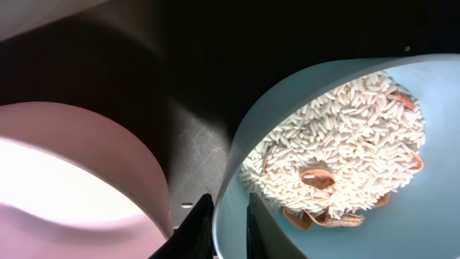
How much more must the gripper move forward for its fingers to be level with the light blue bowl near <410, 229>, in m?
0.020m more.
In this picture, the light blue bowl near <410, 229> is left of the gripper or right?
Easy: right.
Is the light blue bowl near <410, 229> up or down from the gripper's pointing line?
Go down.
